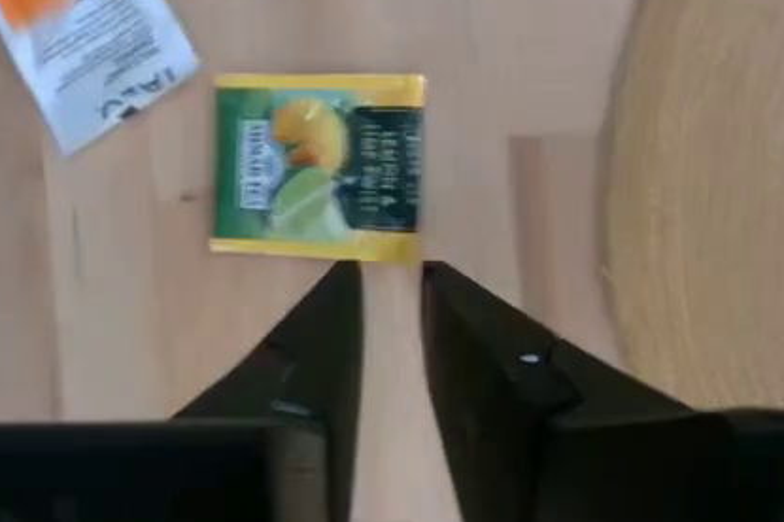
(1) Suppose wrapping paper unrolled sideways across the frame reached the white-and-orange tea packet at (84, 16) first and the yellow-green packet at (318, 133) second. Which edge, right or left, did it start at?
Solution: left
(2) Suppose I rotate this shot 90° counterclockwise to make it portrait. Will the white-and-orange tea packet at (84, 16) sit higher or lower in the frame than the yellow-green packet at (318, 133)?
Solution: lower
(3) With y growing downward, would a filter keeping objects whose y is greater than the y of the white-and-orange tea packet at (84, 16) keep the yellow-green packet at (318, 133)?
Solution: yes
